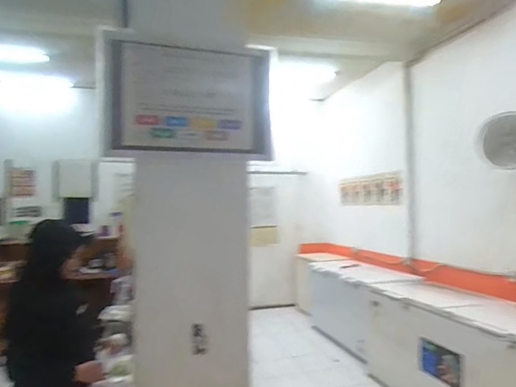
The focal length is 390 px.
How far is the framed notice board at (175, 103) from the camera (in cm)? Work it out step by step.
Opposite edges: (100, 94), (269, 94)
True size ≈ 30.3 cm
Size in the image = 269 - 100 = 169 px
Depth = focal length × true size / size in the image = 390 × 30.3 / 169 = 69.9 cm
